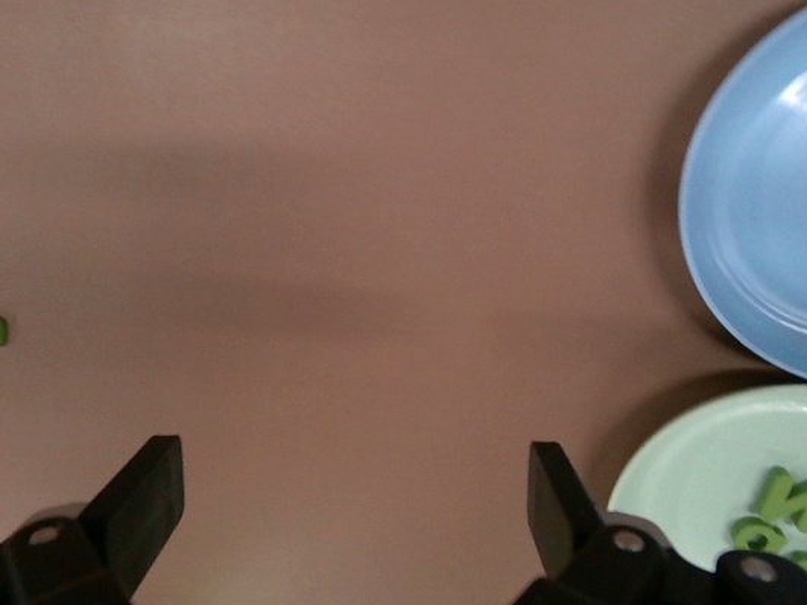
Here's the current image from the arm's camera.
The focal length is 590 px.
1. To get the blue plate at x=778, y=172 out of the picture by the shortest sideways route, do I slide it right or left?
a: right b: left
a: right
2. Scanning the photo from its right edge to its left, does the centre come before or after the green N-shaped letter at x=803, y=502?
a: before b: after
b: after
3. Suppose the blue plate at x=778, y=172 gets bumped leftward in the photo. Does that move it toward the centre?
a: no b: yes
b: yes
